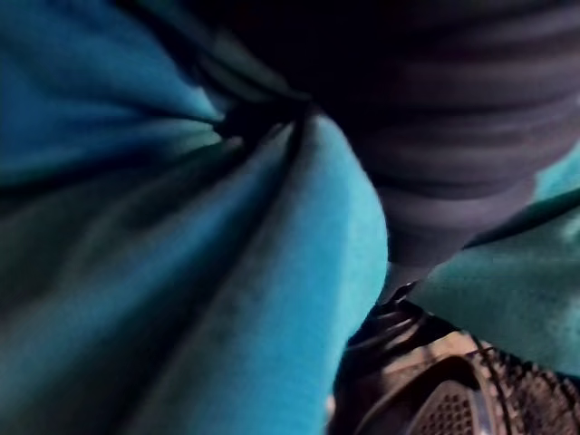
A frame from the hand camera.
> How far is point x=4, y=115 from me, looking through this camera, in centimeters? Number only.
5.6
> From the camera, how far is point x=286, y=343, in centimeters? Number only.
4.5
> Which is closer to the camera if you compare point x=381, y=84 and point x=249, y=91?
point x=381, y=84
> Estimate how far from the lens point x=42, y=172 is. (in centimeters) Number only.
6.4
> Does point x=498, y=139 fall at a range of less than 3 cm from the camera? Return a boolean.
false
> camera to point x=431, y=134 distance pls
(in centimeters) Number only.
5.2
